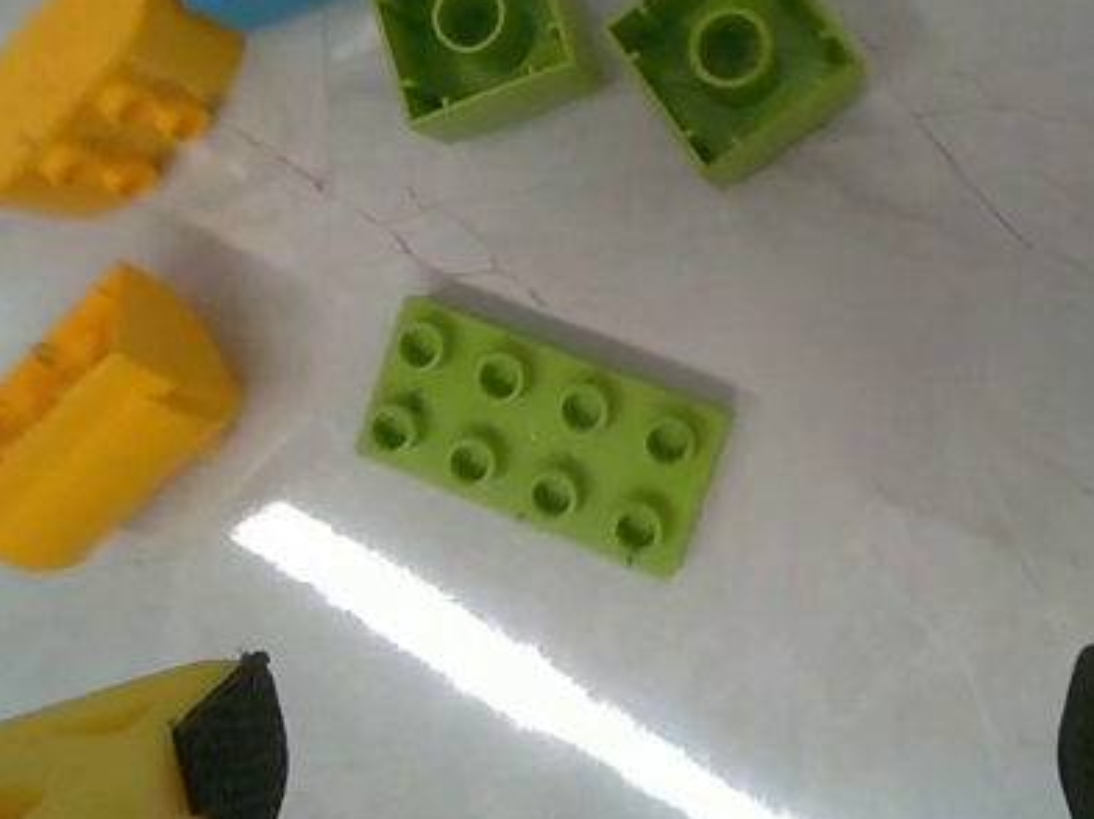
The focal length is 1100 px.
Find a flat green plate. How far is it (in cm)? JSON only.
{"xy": [547, 433], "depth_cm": 19.6}
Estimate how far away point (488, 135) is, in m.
0.209
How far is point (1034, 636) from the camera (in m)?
0.188
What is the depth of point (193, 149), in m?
0.221
